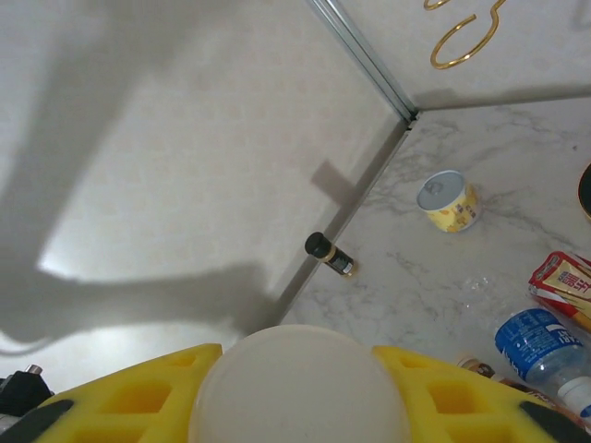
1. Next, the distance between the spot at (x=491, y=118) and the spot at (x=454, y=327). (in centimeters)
38.3 centimeters
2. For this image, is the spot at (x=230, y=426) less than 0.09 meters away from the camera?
yes
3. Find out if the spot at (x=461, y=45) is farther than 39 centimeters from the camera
yes
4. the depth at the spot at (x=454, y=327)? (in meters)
0.468 meters
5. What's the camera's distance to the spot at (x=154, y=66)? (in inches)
22.6 inches
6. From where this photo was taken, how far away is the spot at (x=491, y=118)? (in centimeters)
63.1 centimeters
